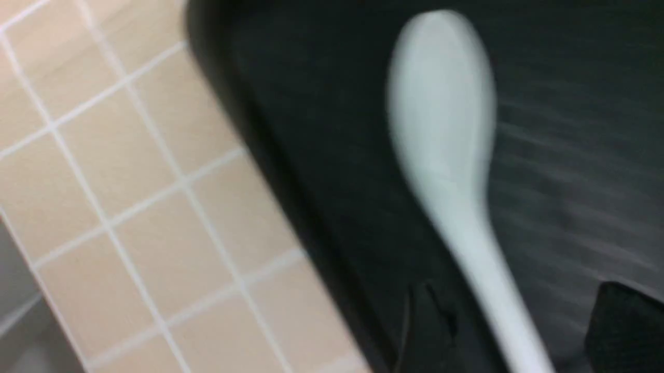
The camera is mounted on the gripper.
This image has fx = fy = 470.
Looking through the camera, the tiled brown table located at [129, 182] is about 212mm away.
From the viewpoint of this photo, pixel [362, 194] is 203mm away.
The black tray located at [310, 155] sits 204mm from the camera.
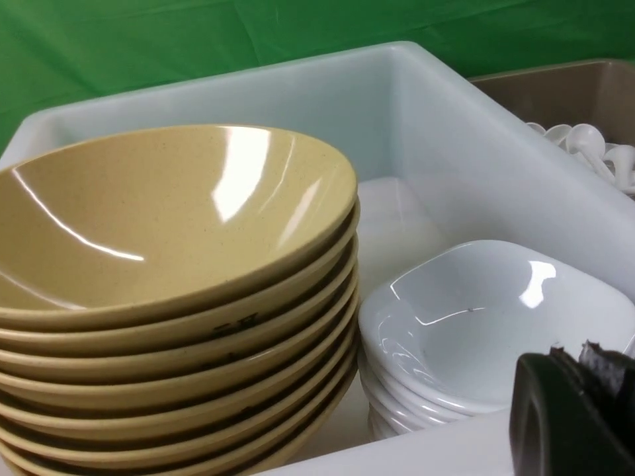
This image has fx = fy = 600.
Looking through the camera, pixel [415, 168] is about 637mm away.
From the viewpoint of this photo, pixel [352, 69] is 631mm away.
Pixel [477, 345] sits 310mm from the camera.
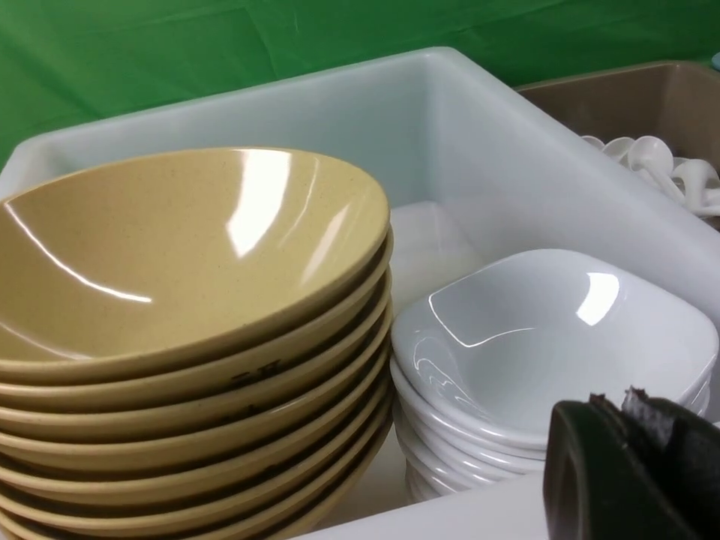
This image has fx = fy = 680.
Looking through the camera, pixel [623, 67] is about 696mm away.
From the viewpoint of this photo, the white box located at [470, 82] is 565mm away.
Pixel [712, 283] sits 306mm from the camera.
